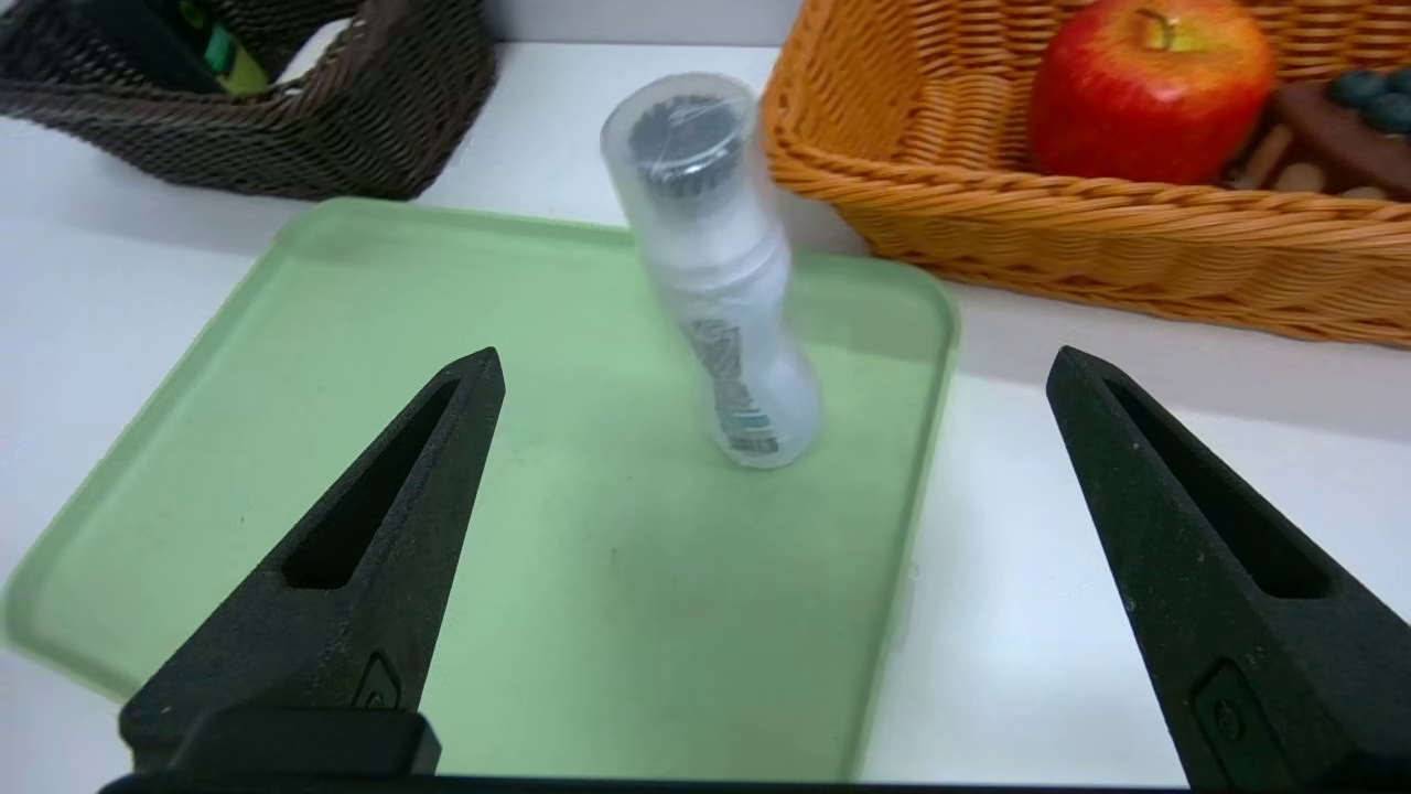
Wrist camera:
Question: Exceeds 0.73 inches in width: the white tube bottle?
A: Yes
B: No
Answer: A

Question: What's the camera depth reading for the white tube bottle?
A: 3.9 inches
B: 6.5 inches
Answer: B

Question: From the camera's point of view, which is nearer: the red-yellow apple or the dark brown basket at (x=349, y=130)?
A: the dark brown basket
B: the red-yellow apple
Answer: B

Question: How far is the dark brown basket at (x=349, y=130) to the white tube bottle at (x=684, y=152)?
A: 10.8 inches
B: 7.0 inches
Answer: A

